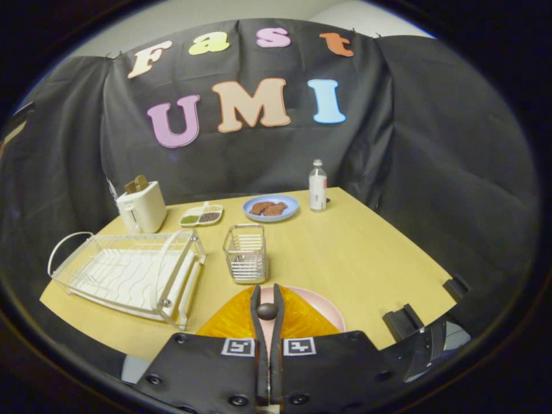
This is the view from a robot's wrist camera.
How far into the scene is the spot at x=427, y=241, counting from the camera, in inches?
29.0

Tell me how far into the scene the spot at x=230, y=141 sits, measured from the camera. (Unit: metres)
0.863

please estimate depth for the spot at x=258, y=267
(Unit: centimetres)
37.1

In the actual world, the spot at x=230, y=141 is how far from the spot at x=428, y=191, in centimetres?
104.0

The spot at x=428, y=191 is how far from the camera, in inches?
28.2

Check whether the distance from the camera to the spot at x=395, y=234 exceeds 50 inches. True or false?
false

